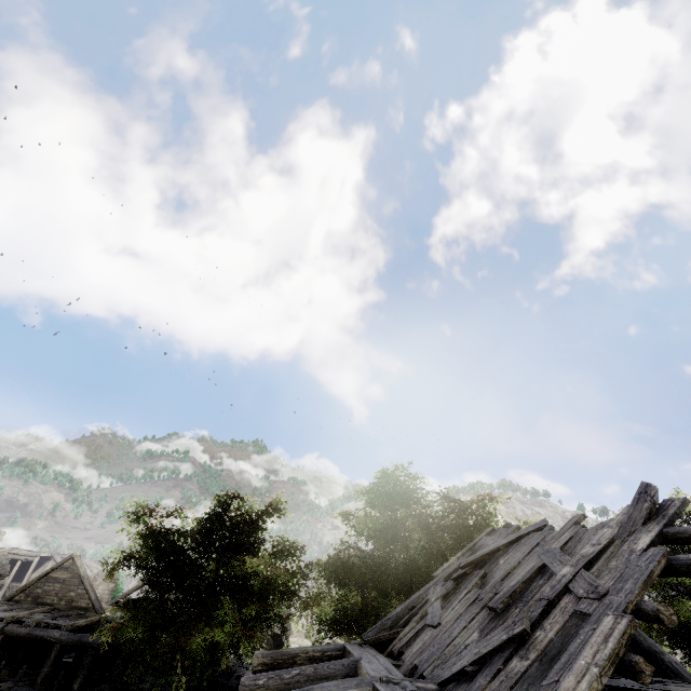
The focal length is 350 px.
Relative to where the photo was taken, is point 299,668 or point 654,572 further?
point 299,668

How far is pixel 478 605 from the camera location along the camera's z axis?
22.6ft

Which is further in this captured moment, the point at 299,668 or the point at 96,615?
the point at 96,615

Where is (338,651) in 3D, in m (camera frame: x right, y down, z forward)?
(-0.18, 7.80, 8.80)

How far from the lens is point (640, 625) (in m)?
17.3

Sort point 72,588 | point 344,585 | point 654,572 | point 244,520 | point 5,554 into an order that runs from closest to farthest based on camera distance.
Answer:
1. point 654,572
2. point 344,585
3. point 244,520
4. point 72,588
5. point 5,554

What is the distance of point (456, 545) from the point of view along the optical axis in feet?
53.1

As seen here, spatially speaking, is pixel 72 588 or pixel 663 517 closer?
pixel 663 517

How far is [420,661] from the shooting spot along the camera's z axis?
6.61m

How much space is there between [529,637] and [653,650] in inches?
211

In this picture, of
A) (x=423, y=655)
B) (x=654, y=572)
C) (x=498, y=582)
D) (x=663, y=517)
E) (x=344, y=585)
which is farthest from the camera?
(x=344, y=585)

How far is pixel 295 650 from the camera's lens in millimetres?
8781

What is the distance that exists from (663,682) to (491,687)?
4.20m

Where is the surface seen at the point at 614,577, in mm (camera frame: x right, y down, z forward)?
(3789, 3257, 4859)

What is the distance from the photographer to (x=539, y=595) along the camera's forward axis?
580 centimetres

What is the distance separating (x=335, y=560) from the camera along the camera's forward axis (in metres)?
15.3

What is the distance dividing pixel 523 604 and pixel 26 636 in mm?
28334

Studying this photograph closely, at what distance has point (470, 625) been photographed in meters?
6.50

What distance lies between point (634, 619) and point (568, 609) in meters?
1.30

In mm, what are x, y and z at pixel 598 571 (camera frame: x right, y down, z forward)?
(3859, 3447, 5266)

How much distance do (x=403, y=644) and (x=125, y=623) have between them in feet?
42.8

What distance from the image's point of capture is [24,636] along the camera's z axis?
19.9 m

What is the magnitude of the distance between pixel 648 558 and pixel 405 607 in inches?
274
